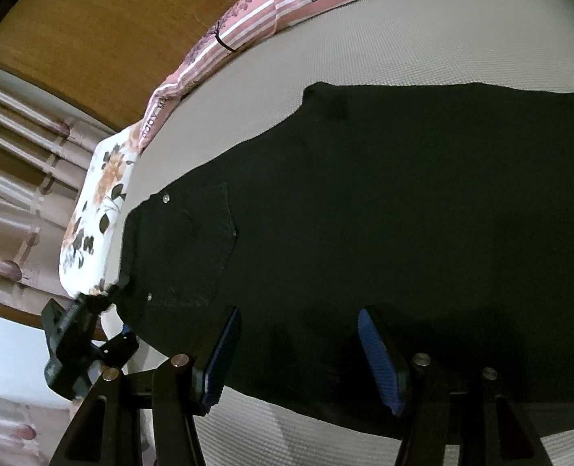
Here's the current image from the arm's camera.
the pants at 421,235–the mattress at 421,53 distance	18.5 centimeters.
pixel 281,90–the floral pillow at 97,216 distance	63.2 centimeters.
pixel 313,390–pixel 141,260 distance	24.0 centimeters.
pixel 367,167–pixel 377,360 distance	10.9 centimeters.
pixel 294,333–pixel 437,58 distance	25.0 centimeters.
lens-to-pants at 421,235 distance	11.5 centimeters.
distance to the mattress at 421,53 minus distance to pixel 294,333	2.3 centimeters.
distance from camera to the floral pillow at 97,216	57.1 centimeters.
